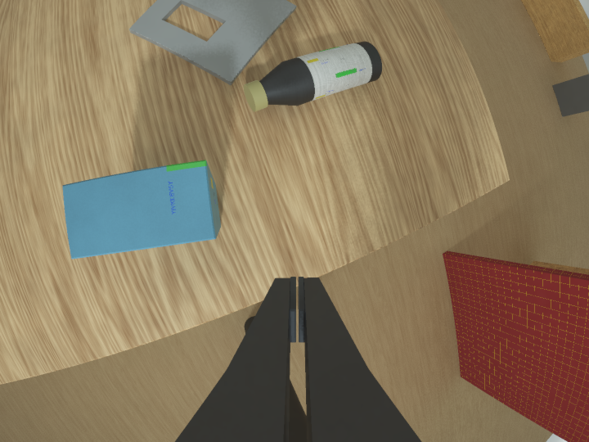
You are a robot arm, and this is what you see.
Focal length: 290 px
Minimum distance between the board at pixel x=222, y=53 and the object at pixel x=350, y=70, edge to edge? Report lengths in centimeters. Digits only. 2.1
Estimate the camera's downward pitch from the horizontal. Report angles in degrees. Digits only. 76
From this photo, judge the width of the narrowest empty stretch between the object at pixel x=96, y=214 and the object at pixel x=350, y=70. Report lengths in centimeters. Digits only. 8.0
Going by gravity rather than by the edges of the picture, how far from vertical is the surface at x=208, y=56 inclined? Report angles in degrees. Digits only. 90
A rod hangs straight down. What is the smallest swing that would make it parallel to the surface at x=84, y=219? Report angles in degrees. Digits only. 90
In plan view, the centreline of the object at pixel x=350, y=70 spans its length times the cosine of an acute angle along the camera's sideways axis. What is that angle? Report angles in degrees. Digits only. 26
